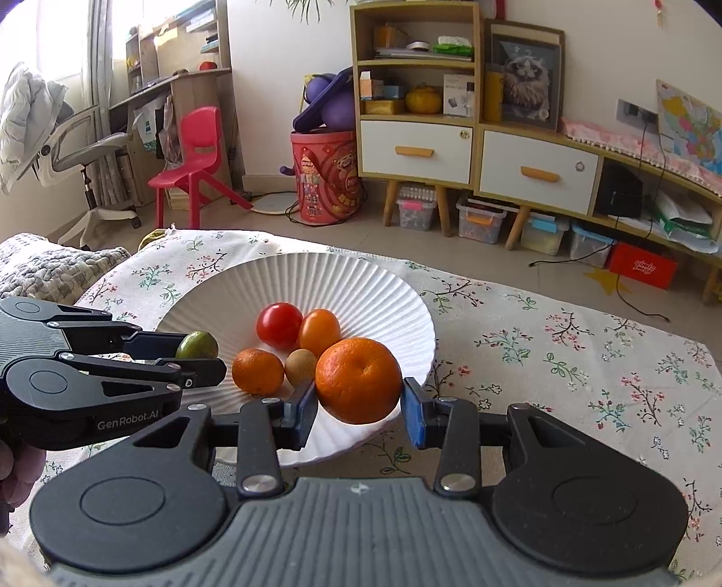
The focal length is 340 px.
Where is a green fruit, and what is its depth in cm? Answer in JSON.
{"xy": [199, 345], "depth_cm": 19.4}
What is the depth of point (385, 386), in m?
0.13
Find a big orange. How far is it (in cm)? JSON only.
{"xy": [357, 374], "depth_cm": 12.7}
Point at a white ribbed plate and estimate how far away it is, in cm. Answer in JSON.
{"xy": [372, 302], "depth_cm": 27.1}
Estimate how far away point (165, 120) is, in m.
1.17
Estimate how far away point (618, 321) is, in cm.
28.3
